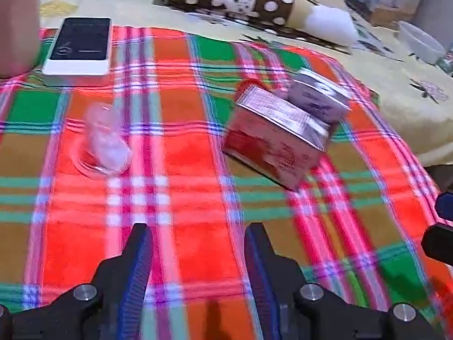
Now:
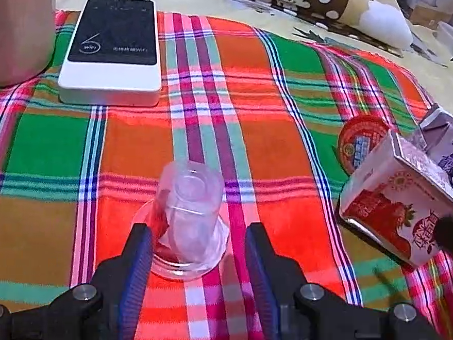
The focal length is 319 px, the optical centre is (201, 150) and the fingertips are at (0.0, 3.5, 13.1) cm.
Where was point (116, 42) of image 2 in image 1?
[82, 47]
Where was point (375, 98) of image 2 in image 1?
[278, 74]
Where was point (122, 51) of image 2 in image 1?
[85, 52]
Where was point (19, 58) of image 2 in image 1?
[16, 59]
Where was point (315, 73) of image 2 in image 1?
[226, 60]
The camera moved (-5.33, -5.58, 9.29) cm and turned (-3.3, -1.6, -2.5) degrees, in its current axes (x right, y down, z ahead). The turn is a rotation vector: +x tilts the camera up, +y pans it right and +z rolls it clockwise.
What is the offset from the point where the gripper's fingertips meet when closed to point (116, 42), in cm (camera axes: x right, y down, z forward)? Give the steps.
In image 1: (82, 47)
Lens distortion: too large to triangulate
Depth ≈ 22.2 cm
Right of the camera ≈ -6.3 cm
Down from the camera ≈ -8.0 cm
Offset = (right, down, depth) − fingertips = (-6.3, -8.0, 22.2) − (0.0, 3.5, 13.1) = (-6.3, -11.5, 9.1) cm
Is that point where the fingertips would close? no
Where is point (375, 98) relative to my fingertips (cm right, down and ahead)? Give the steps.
In image 1: (278, 74)
Lens distortion: too large to triangulate
Depth ≈ 25.8 cm
Right of the camera ≈ 16.0 cm
Down from the camera ≈ -4.8 cm
Offset = (right, down, depth) − fingertips = (16.0, -4.8, 25.8) − (0.0, 3.5, 13.1) = (16.0, -8.3, 12.7) cm
Is that point where the fingertips would close? no
